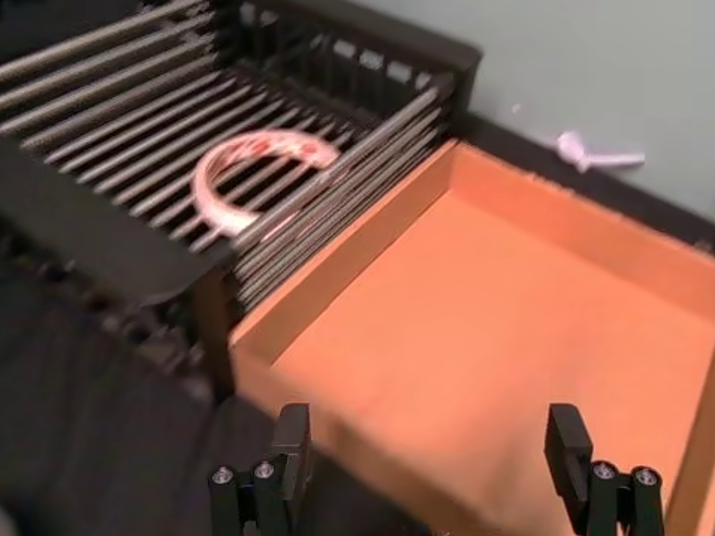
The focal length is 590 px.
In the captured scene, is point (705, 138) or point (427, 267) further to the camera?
point (705, 138)

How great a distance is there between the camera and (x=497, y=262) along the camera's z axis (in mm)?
353

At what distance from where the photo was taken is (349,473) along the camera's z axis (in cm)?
25.9

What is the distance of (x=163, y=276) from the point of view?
0.715 feet

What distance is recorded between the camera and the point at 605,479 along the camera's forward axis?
15.0 cm

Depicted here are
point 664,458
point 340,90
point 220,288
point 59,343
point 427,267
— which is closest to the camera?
point 220,288

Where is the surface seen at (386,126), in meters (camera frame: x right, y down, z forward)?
(0.016, -0.075, 0.311)

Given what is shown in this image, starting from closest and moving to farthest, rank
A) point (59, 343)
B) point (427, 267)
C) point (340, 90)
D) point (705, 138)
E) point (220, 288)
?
point (220, 288) → point (59, 343) → point (427, 267) → point (705, 138) → point (340, 90)

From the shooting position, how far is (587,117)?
0.424 metres

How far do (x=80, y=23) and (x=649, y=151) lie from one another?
0.504 meters

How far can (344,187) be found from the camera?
0.299m

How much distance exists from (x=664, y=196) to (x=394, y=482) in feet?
1.023

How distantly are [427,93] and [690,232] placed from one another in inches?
8.10

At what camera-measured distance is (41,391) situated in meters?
0.284

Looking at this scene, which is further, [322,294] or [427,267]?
[427,267]

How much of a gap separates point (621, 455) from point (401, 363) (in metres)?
0.113

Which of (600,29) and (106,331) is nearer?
(106,331)

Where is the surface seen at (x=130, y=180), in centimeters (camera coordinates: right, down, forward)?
(-14.2, -5.5, 38.1)

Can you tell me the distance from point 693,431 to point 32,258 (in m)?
0.352

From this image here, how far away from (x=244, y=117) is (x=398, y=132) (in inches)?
6.21

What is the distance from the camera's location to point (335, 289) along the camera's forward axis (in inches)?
12.70

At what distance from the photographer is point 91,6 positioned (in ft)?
1.883

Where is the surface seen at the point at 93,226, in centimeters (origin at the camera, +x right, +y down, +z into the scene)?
(-10.1, -1.6, 23.4)
